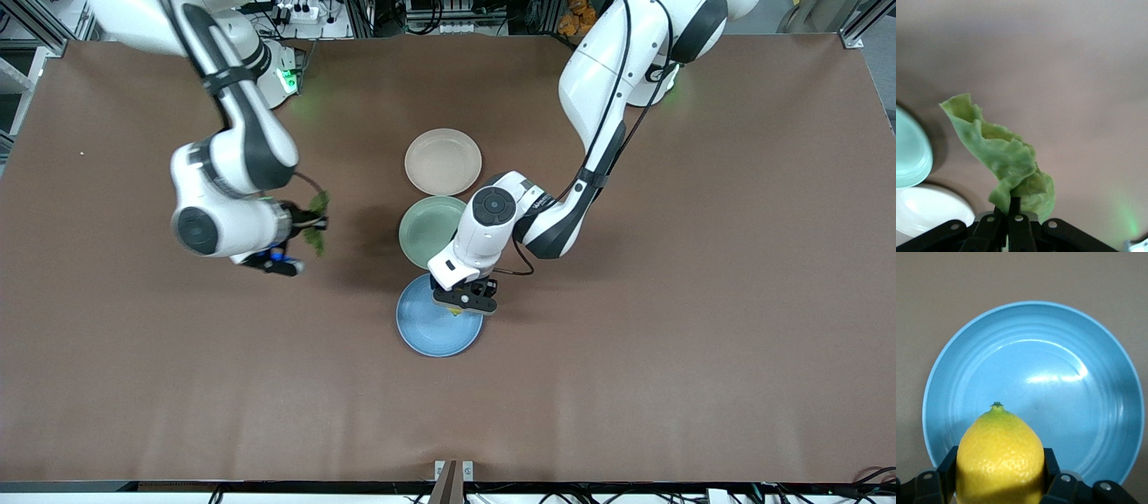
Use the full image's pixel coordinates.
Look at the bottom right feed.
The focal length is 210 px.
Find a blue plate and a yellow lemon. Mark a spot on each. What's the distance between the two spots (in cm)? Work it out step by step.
Blue plate: pixel (1056, 388), depth ~ 20.5 cm
Yellow lemon: pixel (1000, 460), depth ~ 12.1 cm
Offset in the image plane ~ 6.4 cm
Depth offset = 20.5 - 12.1 = 8.4 cm
Straight-line distance = sqrt(offset in the image plane**2 + depth offset**2) = sqrt(6.4**2 + 8.4**2) = 10.6 cm
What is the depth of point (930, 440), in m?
0.169
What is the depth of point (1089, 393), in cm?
20.6
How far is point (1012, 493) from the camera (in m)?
0.116
